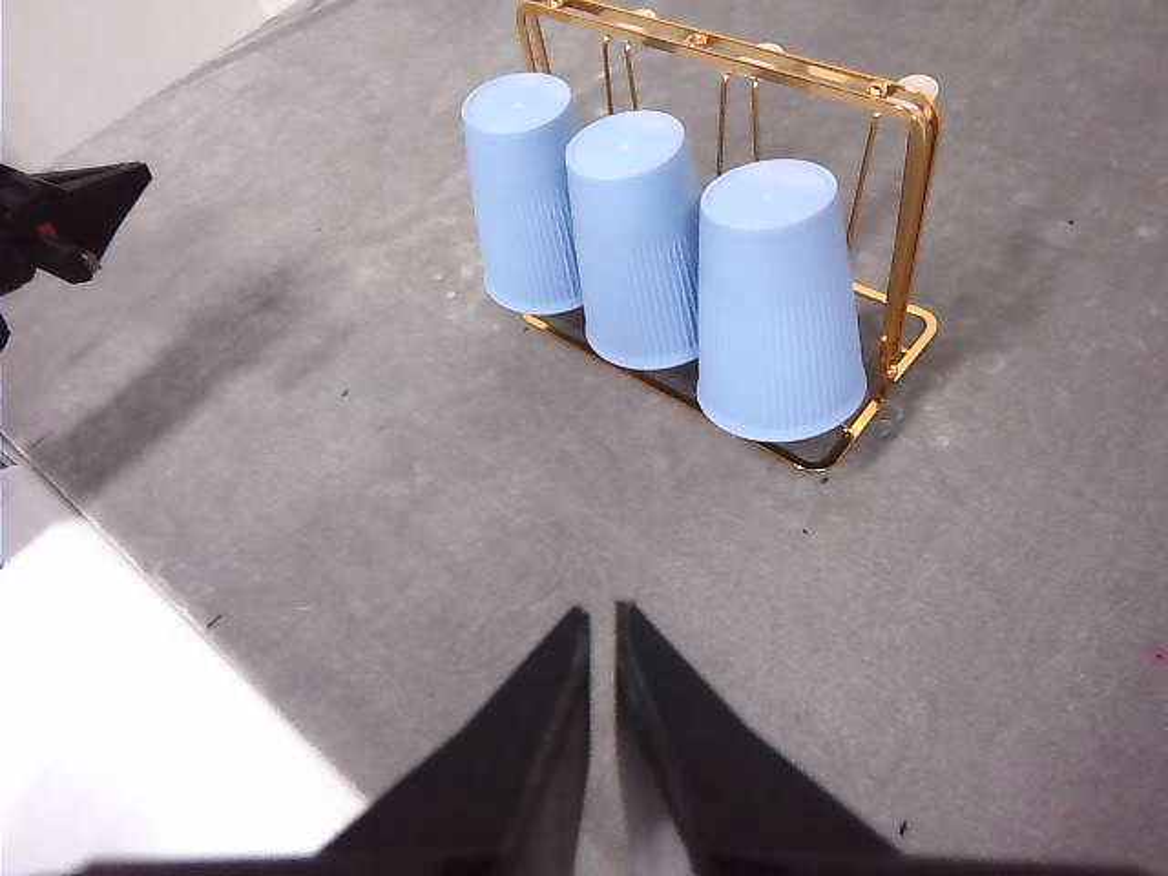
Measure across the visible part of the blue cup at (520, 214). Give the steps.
Actual size ≈ 12.3 cm
Endpoints: (519, 73), (522, 311)
Apparent size = √((522 − 519)² + (311 − 73)²) = 238 px
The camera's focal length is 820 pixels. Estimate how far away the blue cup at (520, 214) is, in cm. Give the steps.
Distance = focal length × actual size ÷ apparent size = 820 × 12.3 ÷ 238 = 42.4 cm
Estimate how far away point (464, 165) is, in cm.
64.9
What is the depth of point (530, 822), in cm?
7.5
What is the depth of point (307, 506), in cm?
47.4
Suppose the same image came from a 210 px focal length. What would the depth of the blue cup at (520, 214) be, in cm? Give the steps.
Distance = focal length × actual size ÷ apparent size = 210 × 12.3 ÷ 238 = 10.9 cm
